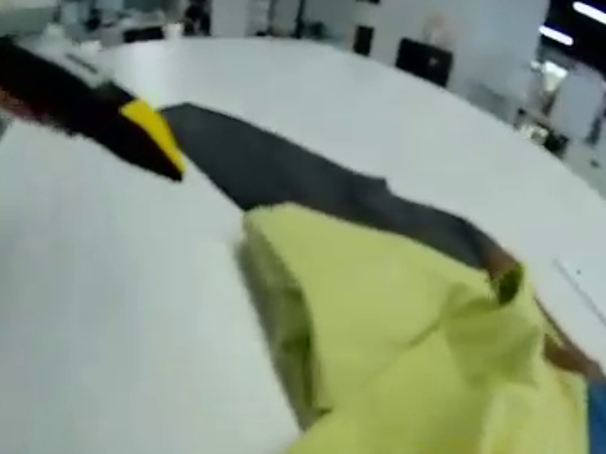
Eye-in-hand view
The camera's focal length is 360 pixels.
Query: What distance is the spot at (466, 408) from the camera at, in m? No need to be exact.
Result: It's 0.14 meters away.
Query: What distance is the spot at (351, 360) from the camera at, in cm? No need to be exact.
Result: The depth is 16 centimeters.
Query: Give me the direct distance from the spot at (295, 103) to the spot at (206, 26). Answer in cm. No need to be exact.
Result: They're about 549 centimeters apart.
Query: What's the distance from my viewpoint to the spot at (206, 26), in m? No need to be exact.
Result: It's about 4.93 meters away.
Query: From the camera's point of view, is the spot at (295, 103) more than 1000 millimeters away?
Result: No.
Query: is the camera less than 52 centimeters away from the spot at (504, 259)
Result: Yes.
